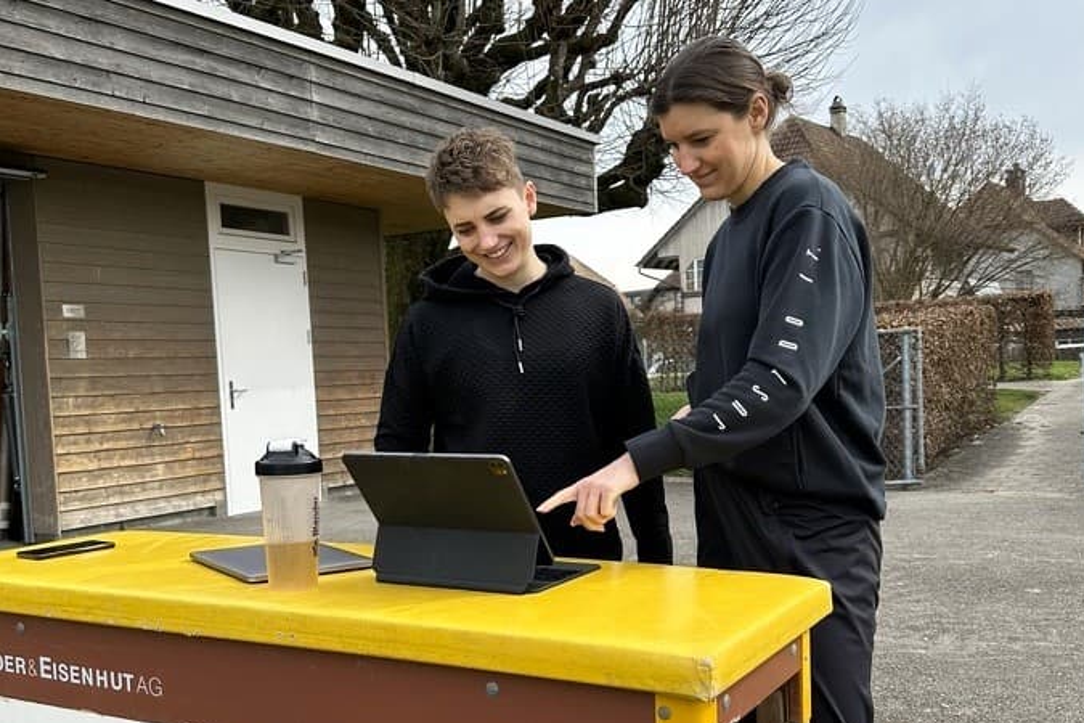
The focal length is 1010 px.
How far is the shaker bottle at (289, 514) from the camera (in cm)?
169.9
